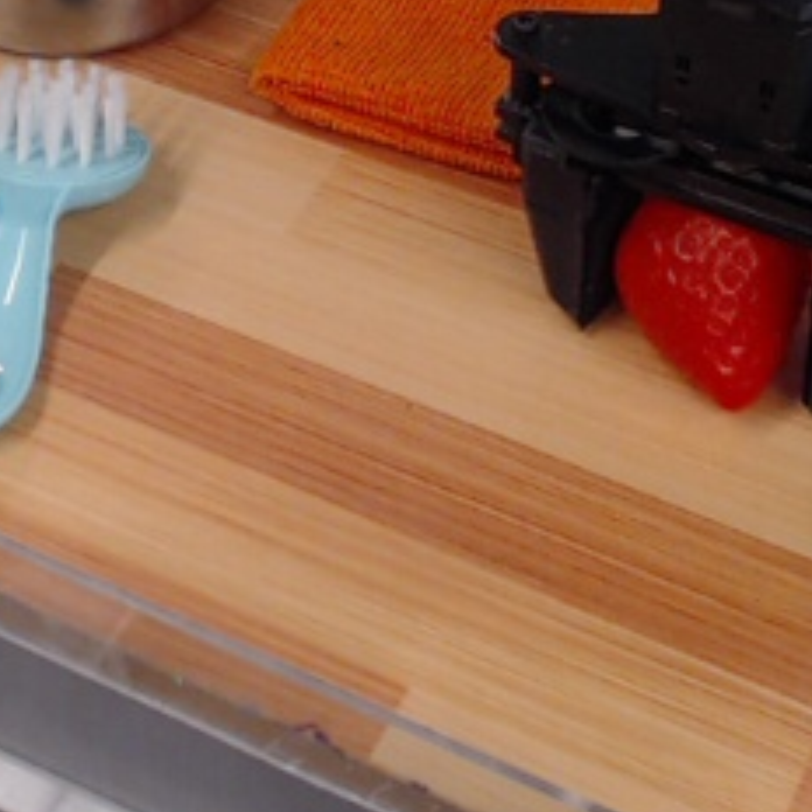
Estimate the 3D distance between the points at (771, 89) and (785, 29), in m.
0.015
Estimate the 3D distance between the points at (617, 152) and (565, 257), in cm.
2.8
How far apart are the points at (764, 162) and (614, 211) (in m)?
0.053
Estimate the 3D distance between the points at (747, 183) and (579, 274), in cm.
4.4
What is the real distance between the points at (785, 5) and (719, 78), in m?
0.029
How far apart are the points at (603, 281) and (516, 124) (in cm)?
4.2
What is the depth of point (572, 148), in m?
0.419
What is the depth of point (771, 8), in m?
0.360
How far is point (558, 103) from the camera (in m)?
0.423
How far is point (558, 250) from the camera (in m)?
0.438
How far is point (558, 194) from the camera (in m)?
0.426
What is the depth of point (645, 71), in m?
0.412
